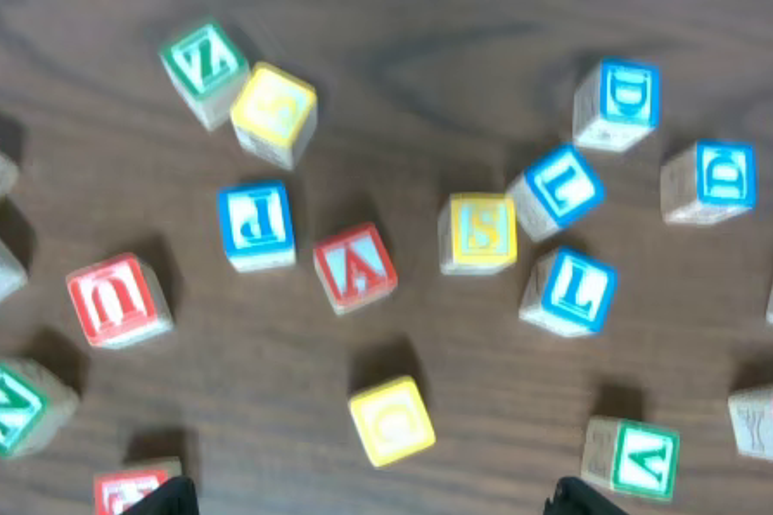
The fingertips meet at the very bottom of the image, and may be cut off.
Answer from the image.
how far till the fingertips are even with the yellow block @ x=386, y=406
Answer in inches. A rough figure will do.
5 inches
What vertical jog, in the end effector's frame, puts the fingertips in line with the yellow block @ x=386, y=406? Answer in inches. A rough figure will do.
down by 3 inches
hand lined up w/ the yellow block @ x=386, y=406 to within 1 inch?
no
